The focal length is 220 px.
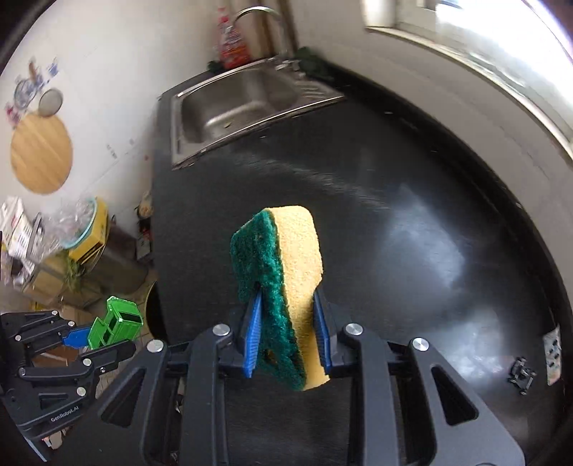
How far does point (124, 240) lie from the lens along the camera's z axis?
1068 millimetres

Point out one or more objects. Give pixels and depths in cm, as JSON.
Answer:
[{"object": "steel sink", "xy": [244, 107], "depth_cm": 76.3}, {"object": "black countertop", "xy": [394, 179], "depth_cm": 28.0}]

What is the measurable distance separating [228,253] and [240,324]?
0.194m

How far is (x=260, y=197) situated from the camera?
305mm

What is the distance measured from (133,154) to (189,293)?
108.5 cm

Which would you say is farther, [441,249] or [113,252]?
[113,252]

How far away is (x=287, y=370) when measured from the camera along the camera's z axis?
0.101 meters

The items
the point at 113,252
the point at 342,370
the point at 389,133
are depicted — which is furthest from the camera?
the point at 113,252

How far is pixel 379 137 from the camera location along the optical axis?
327 mm

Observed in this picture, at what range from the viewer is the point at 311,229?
0.114 m

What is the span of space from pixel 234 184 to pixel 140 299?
51.29 inches

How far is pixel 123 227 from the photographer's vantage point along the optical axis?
47.99 inches

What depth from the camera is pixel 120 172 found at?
0.942 meters

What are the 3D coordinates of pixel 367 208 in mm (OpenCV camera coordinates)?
(104, -32, 264)

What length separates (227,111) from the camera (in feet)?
2.483

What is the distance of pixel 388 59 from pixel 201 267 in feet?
1.698

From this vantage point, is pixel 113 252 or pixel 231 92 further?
pixel 113 252

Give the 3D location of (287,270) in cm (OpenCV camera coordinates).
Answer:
(0.0, 1.8, 10.3)
